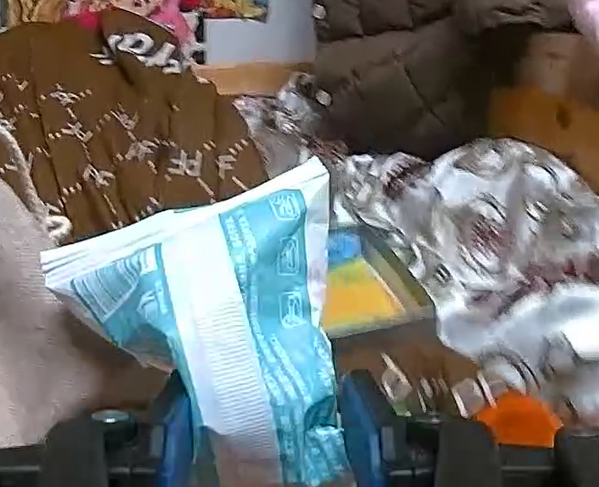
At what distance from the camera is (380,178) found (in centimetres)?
83.2

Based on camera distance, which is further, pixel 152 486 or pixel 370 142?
pixel 370 142

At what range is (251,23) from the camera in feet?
4.07

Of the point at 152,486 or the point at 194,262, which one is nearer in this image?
the point at 152,486

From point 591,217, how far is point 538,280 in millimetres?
77

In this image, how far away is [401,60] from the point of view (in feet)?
2.72

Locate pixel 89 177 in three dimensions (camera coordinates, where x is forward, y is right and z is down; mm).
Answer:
(756, -242, -77)

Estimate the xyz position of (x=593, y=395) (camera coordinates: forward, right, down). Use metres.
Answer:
(0.360, 0.170, 0.087)

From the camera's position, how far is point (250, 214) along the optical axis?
140 millimetres

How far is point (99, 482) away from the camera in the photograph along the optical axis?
0.258 feet

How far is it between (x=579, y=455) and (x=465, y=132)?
76.1 cm

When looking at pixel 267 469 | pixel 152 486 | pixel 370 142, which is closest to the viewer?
pixel 152 486

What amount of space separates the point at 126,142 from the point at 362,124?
0.30 m

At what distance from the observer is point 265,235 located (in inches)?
5.49

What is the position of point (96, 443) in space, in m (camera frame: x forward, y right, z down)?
(0.089, -0.028, 0.028)

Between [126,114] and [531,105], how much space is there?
49.0 centimetres

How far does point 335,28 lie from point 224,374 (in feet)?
2.77

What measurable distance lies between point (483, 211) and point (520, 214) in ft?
0.13

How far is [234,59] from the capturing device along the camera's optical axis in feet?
4.09

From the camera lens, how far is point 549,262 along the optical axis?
0.57 meters

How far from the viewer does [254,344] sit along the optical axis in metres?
0.13

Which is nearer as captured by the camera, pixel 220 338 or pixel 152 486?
pixel 152 486

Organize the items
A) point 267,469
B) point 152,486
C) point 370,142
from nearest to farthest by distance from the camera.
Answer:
1. point 152,486
2. point 267,469
3. point 370,142
